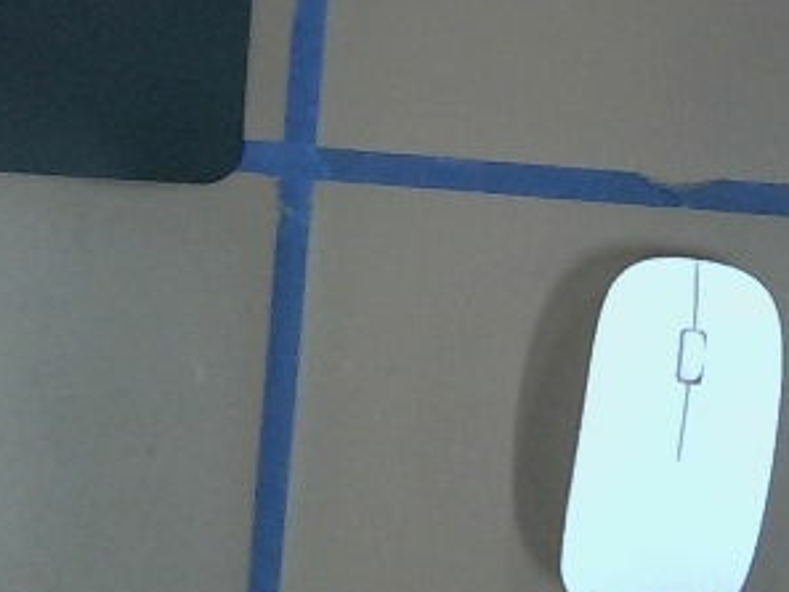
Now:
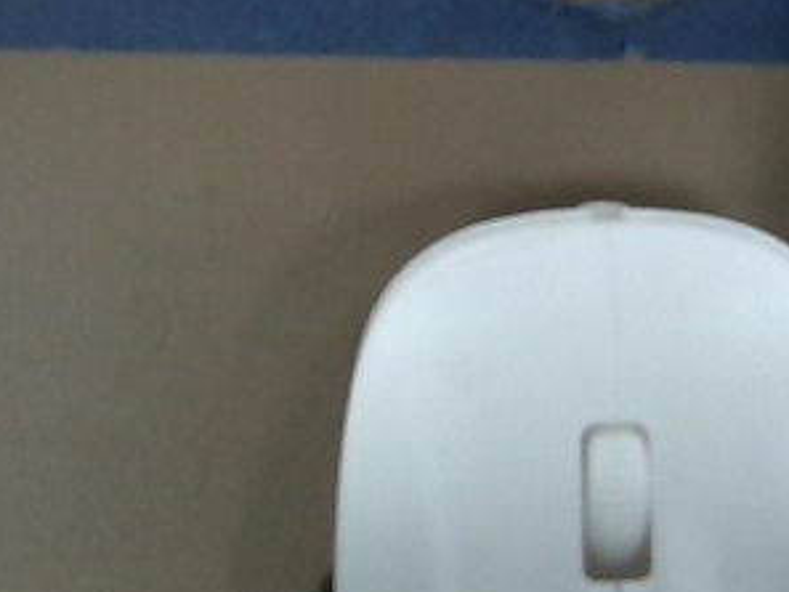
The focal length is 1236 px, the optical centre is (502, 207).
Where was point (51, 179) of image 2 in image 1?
[469, 239]
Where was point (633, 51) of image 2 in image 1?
[684, 205]
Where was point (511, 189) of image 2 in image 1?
[636, 253]
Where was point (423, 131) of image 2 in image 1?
[605, 229]
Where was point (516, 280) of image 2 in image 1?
[641, 281]
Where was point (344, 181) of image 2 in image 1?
[575, 246]
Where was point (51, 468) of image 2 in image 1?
[453, 351]
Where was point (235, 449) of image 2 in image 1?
[523, 347]
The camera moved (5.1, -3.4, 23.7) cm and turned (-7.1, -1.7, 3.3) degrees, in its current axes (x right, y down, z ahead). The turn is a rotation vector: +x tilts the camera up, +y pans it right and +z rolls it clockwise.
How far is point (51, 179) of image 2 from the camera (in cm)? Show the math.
In image 1: (469, 239)
Lens distortion: small
Corrected for the turn = (469, 239) rotated by (7.1, 1.7, -3.3) degrees = (503, 86)
Parallax in x = 503 - 51 = 452 px
Pixels from centre = 503 - 502 = 1 px
Depth = (focal length · move right - pixels from centre · move ahead) / parallax = (1236 · 5.1 - 1 · 23.7) / 452 = (6303.6 - 23.7) / 452 = 6279.9 / 452 = 13.9 cm
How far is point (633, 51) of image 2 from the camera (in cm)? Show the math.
In image 1: (684, 205)
Lens distortion: small
Corrected for the turn = (684, 205) rotated by (7.1, 1.7, -3.3) degrees = (719, 39)
Parallax in x = 719 - 633 = 86 px
Pixels from centre = 719 - 502 = 217 px
Depth = (focal length · move right - pixels from centre · move ahead) / parallax = (1236 · 5.1 - 217 · 23.7) / 86 = (6303.6 - 5142.9) / 86 = 1160.7 / 86 = 13.5 cm
